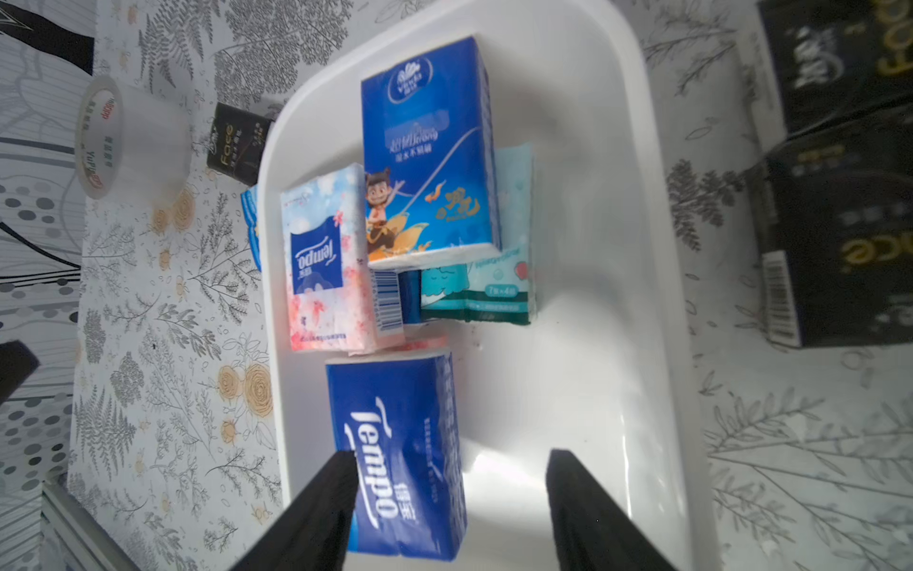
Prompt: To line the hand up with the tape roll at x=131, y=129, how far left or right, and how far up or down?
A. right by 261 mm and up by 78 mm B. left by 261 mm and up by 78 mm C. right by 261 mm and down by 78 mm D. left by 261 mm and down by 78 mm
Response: B

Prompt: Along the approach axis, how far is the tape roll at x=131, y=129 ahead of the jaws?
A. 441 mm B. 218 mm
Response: B

